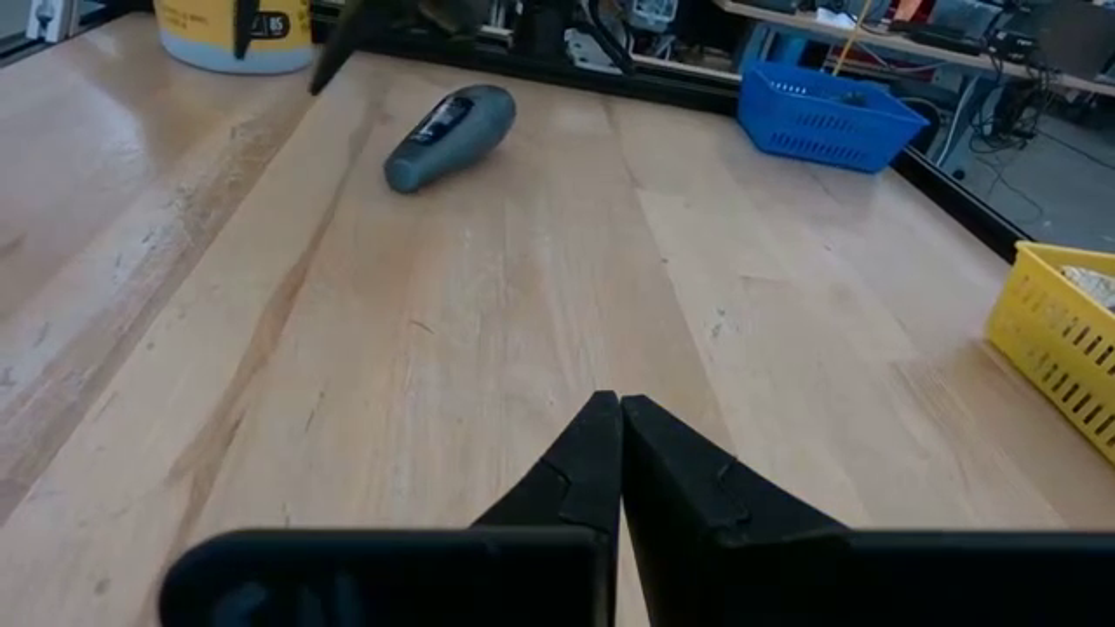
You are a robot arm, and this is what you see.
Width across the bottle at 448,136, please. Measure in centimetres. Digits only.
4.0
